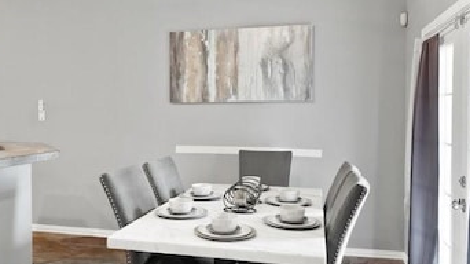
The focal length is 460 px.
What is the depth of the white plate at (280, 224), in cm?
231.6
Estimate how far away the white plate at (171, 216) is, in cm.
249.6
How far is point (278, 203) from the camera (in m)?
2.910
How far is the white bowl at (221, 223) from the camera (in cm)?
209.2
